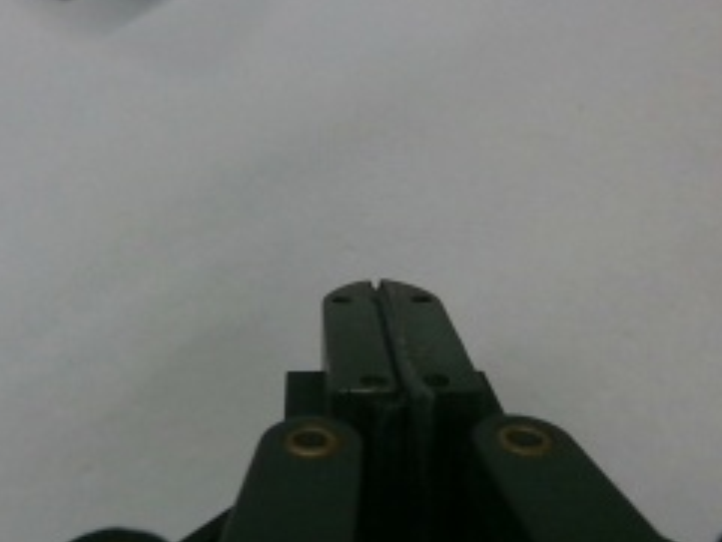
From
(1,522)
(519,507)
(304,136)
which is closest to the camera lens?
(519,507)

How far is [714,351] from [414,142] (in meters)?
0.083

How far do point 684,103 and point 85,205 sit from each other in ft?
0.504

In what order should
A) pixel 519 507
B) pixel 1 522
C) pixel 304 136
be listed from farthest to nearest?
pixel 304 136 → pixel 1 522 → pixel 519 507

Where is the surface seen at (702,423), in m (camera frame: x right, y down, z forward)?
(0.070, 0.031, 0.136)

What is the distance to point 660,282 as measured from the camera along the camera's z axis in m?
0.149

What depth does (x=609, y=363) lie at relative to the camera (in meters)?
0.142

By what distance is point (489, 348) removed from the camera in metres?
0.144

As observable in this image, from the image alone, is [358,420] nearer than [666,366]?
Yes

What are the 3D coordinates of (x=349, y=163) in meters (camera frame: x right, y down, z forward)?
(-0.003, -0.027, 0.165)

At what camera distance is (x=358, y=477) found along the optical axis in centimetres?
6.6

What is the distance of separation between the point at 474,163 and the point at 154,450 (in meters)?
0.101

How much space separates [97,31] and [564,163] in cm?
13.6

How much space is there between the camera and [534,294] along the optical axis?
0.489ft

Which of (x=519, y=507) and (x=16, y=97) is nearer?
(x=519, y=507)

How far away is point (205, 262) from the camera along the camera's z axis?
0.156m

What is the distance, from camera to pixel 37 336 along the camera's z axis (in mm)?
150

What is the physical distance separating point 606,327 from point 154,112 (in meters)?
0.126

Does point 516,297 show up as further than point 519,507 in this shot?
Yes

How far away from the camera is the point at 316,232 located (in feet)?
0.516

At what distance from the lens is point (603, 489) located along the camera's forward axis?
0.211ft

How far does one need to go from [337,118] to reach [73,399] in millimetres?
95

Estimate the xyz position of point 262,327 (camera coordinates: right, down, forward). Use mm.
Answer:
(-23, 13, 148)
